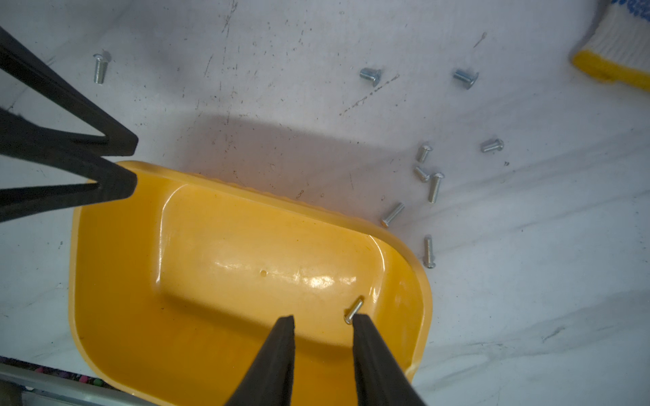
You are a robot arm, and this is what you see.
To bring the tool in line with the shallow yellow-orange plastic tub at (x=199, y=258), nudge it left.
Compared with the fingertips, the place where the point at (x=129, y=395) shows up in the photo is lower.
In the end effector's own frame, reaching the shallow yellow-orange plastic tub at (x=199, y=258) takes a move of 11.9 centimeters left, 5.9 centimeters down and 11.1 centimeters forward.
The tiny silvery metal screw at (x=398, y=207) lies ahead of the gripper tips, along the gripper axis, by 10.9 centimeters.
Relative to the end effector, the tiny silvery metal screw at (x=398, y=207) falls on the right.
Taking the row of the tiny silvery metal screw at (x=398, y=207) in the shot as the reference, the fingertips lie below it.
